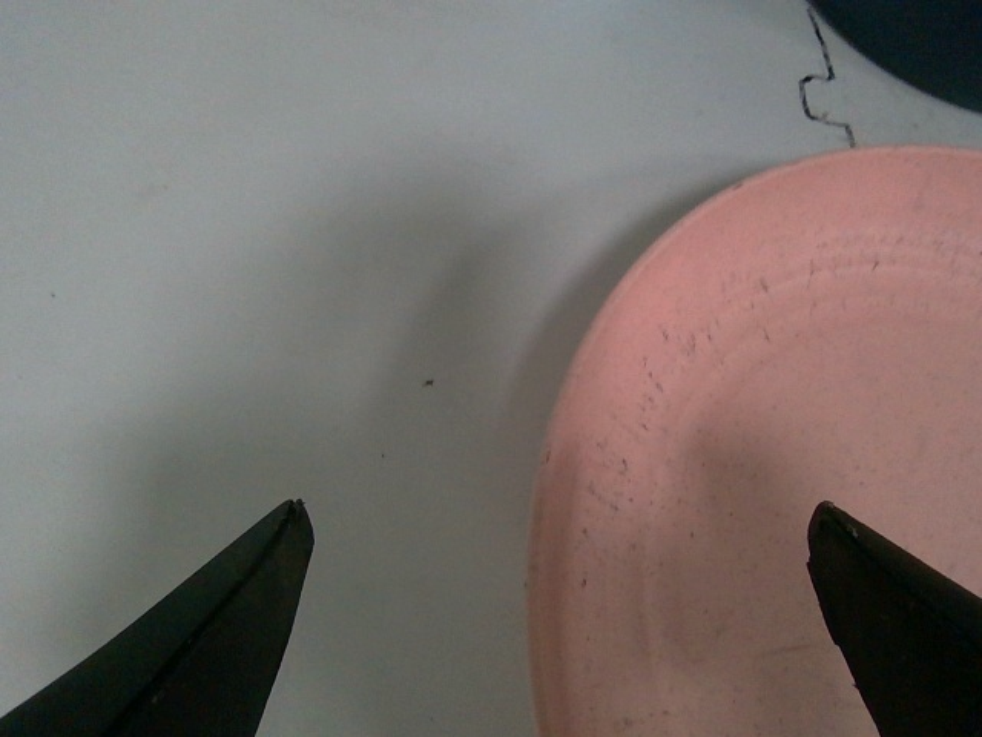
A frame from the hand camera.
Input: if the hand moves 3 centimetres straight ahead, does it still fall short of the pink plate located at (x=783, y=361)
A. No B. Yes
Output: B
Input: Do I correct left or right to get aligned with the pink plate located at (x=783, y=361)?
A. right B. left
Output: A
